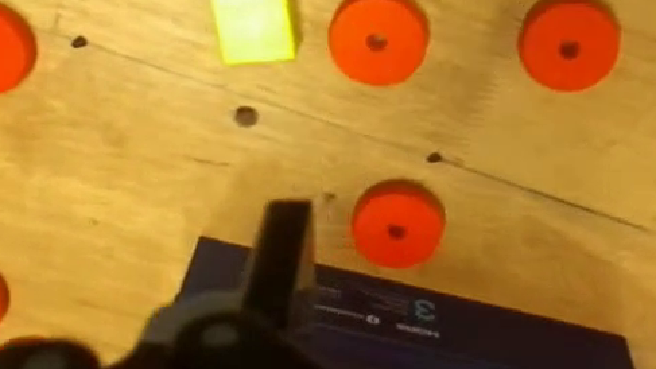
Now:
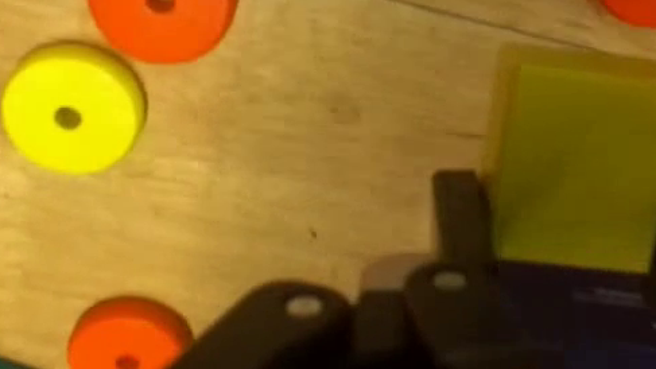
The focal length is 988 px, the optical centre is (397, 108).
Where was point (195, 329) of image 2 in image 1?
[10, 284]
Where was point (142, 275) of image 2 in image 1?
out of view
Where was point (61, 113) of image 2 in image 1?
out of view
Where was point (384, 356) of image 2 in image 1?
on the gripper
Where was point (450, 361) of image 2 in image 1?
on the gripper
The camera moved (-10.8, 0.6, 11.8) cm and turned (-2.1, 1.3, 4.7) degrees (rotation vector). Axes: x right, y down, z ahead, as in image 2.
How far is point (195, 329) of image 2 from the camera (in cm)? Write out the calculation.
Match in image 1: (10, 284)
Lens distortion: small
Corrected for the turn = (10, 284) rotated by (2.1, -1.3, -4.7) degrees = (1, 280)
Parallax in x = 1 - 195 = -194 px
Pixels from centre = 1 - 397 = -396 px
Depth = (focal length * move right - pixels from centre * move ahead) / parallax = (988 * (-10.8) - (-396) * 11.8) / (-194) = (-10670.4 - (-4672.8)) / (-194) = -5997.6 / (-194) = 30.9 cm
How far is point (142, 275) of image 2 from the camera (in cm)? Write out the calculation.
Match in image 1: out of view, so can't triangulate
Estimated depth: about 30.0 cm
